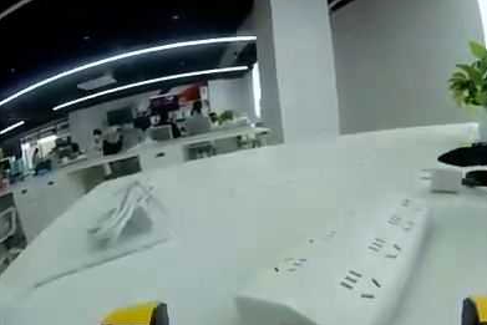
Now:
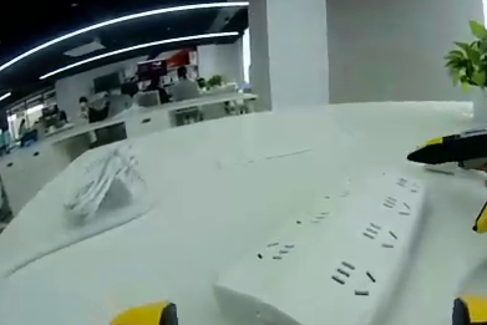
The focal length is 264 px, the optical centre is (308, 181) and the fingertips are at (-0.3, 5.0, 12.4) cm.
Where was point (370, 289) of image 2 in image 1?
[375, 293]
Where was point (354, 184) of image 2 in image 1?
[360, 206]
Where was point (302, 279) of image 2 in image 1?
[313, 286]
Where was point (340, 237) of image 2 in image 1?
[348, 250]
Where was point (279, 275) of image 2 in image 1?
[293, 284]
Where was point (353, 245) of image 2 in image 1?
[359, 257]
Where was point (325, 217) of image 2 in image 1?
[335, 235]
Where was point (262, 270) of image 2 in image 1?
[278, 281]
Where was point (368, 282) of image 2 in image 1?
[373, 287]
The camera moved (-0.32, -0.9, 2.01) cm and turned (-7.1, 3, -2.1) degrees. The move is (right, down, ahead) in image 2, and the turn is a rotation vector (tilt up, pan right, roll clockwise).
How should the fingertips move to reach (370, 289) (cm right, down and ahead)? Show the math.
Same point in image 1: (375, 293)
Lens distortion: large, but it has little effect on this depth
Without the rotation = (375, 293) rotated by (7.1, -3, 2.1) degrees = (355, 257)
Shift in y = 257 − 289 = -32 px
Pixels from centre = 257 − 181 = 76 px
Depth = (focal length × move down − pixels from centre × move ahead) ÷ shift = (264 × (-0.9) − 76 × 2.01) ÷ (-32) = (-237.6 − 152.76) ÷ (-32) = -390.36 ÷ (-32) = 12.2 cm
Right of the camera ≈ 3.1 cm
Down from the camera ≈ 5.4 cm
Offset = (right, down, depth) − fingertips = (3.1, 5.4, 12.2) − (-0.3, 5.0, 12.4) = (3.4, 0.4, -0.2) cm
Would closing now pinch that exact spot? maybe
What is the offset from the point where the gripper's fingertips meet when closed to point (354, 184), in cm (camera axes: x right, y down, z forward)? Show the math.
Same point in image 1: (360, 206)
Lens distortion: small
Without the rotation = (360, 206) rotated by (7.1, -3, 2.1) degrees = (345, 175)
Shift in x = 345 − 354 = -9 px, too small to triangulate
Depth by eye ≈ 23.7 cm
Right of the camera = (x − centre x) × depth ÷ focal length = (354 − 308) × 23.7 ÷ 264 = 4.1 cm
Down from the camera = (y − centre y) × depth ÷ focal length = (184 − 181) × 23.7 ÷ 264 = 0.3 cm
Offset = (right, down, depth) − fingertips = (4.1, 0.3, 23.7) − (-0.3, 5.0, 12.4) = (4.4, -4.7, 11.3) cm
Would closing now pinch that exact spot? no
